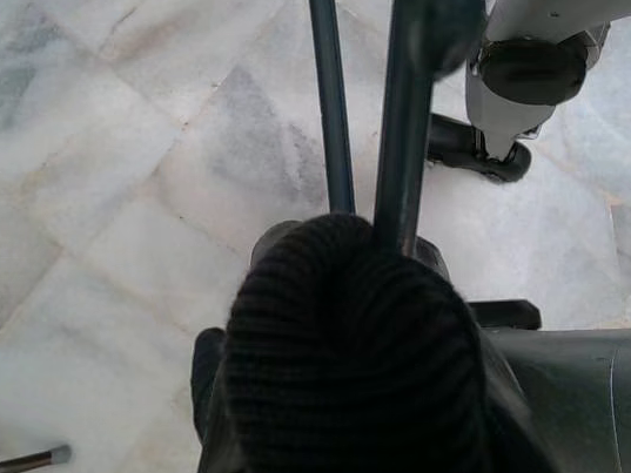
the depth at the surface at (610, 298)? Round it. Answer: 69 cm
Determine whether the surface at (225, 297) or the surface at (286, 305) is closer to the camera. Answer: The surface at (286, 305)
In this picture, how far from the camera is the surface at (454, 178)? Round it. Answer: 71 cm
